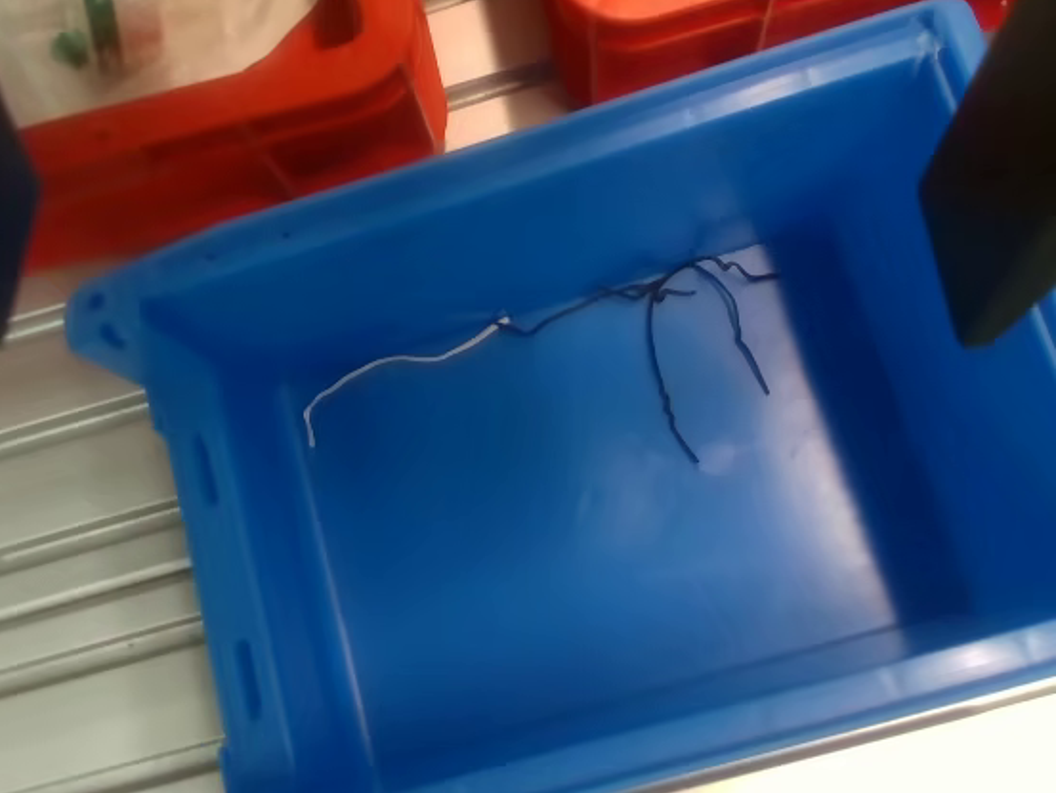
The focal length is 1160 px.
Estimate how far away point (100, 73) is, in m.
0.40
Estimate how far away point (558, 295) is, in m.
0.39
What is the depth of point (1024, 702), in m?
0.35
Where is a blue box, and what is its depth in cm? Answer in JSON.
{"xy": [489, 606], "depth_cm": 37.5}
